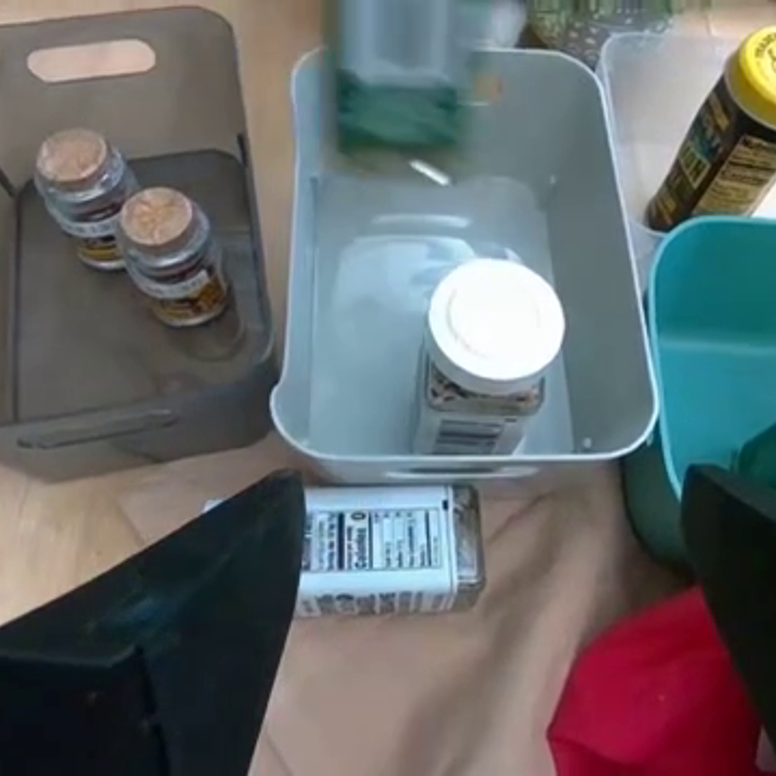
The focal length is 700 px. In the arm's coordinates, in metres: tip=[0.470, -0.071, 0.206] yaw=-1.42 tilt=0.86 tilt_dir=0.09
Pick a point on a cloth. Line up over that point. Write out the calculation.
Cloth: at (414, 697)
Where the gripper would land: (415, 666)
Offset right in the image ≈ 0.000 m
Offset up in the image ≈ -0.012 m
Image right, in the arm's axes = (cos(yaw), sin(yaw)) = (cos(-1.42), sin(-1.42)) = (0.150, -0.989)
Image up, in the arm's axes = (-sin(yaw), cos(yaw)) = (0.989, 0.150)
Move = offset right × image right + offset up × image up = 0.000 × (0.150, -0.989) + (-0.012) × (0.989, 0.150) = (-0.012, -0.002) m
Goal = tip + move = (0.470, -0.071) + (-0.012, -0.002) = (0.458, -0.073) m
Distance to move = √((-0.012)² + (-0.002)²) = 0.012 m
Lined up already (within 0.02 m)? 0.012 < 0.02, so yes
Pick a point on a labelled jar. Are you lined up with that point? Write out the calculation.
Labelled jar: at (85, 179)
Where the gripper would land: (415, 666)
Offset right in the image ≈ -0.148 m
Offset up in the image ≈ 0.185 m
Image right, in the arm's axes = (cos(yaw), sin(yaw)) = (cos(-1.42), sin(-1.42)) = (0.150, -0.989)
Image up, in the arm's axes = (-sin(yaw), cos(yaw)) = (0.989, 0.150)
Move = offset right × image right + offset up × image up = -0.148 × (0.150, -0.989) + 0.185 × (0.989, 0.150) = (0.161, 0.174) m
Goal = tip + move = (0.470, -0.071) + (0.161, 0.174) = (0.631, 0.103) m
Distance to move = √(0.161² + 0.174²) = 0.237 m
Lined up (within 0.02 m)? 0.237 ≥ 0.02, so no
